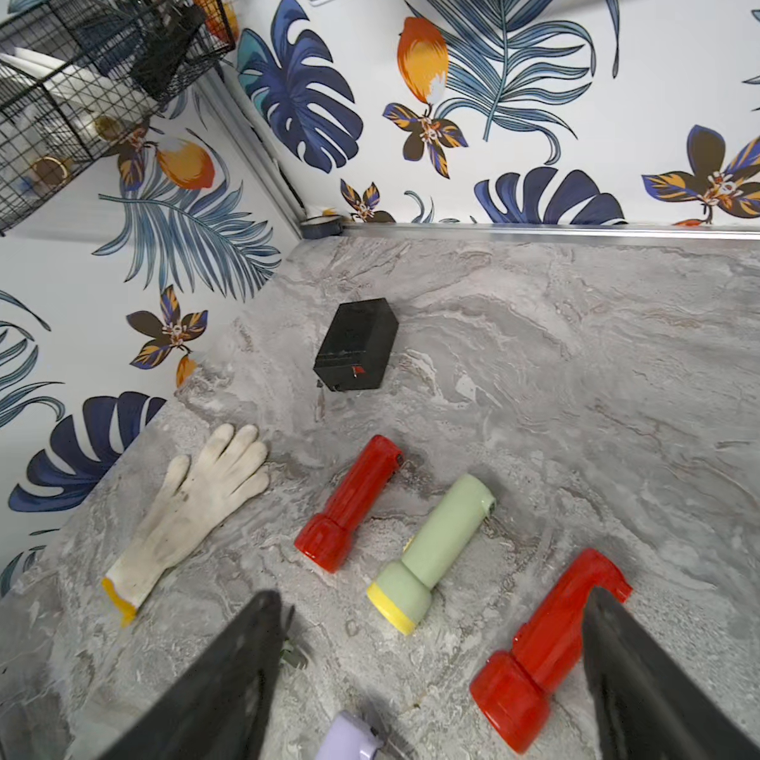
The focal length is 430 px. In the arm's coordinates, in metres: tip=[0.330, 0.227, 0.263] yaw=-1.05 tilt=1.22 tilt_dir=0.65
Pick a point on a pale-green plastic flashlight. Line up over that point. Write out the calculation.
Pale-green plastic flashlight: pixel (408, 579)
Spot straight below the gripper: (567, 726)
Error right in the picture ~ -0.097 m
Error up in the picture ~ 0.081 m
Picture right, in the arm's axes = (cos(yaw), sin(yaw)) = (cos(-1.05), sin(-1.05)) = (0.498, -0.867)
Picture up, in the arm's axes = (-sin(yaw), cos(yaw)) = (0.867, 0.498)
Move = error right * picture right + error up * picture up = -0.097 * (0.498, -0.867) + 0.081 * (0.867, 0.498) = (0.022, 0.124) m
Target = tip + move = (0.330, 0.227) + (0.022, 0.124) = (0.352, 0.351) m
Length of the move = sqrt(0.022**2 + 0.124**2) = 0.126 m
Lined up already (within 0.02 m)? 0.126 >= 0.02, so no
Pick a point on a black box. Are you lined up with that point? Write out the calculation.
Black box: pixel (353, 357)
Spot straight below the gripper: (567, 726)
Error right in the picture ~ -0.171 m
Error up in the picture ~ 0.308 m
Picture right, in the arm's axes = (cos(yaw), sin(yaw)) = (cos(-1.05), sin(-1.05)) = (0.498, -0.867)
Picture up, in the arm's axes = (-sin(yaw), cos(yaw)) = (0.867, 0.498)
Move = error right * picture right + error up * picture up = -0.171 * (0.498, -0.867) + 0.308 * (0.867, 0.498) = (0.182, 0.302) m
Target = tip + move = (0.330, 0.227) + (0.182, 0.302) = (0.512, 0.529) m
Length of the move = sqrt(0.182**2 + 0.302**2) = 0.353 m
Lined up (within 0.02 m)? 0.353 >= 0.02, so no
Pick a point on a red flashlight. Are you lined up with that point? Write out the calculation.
Red flashlight: pixel (522, 674)
Spot straight below the gripper: (567, 726)
Error right in the picture ~ -0.019 m
Error up in the picture ~ 0.021 m
Picture right, in the arm's axes = (cos(yaw), sin(yaw)) = (cos(-1.05), sin(-1.05)) = (0.498, -0.867)
Picture up, in the arm's axes = (-sin(yaw), cos(yaw)) = (0.867, 0.498)
Move = error right * picture right + error up * picture up = -0.019 * (0.498, -0.867) + 0.021 * (0.867, 0.498) = (0.009, 0.027) m
Target = tip + move = (0.330, 0.227) + (0.009, 0.027) = (0.339, 0.254) m
Length of the move = sqrt(0.009**2 + 0.027**2) = 0.028 m
Lined up (within 0.02 m)? 0.028 >= 0.02, so no
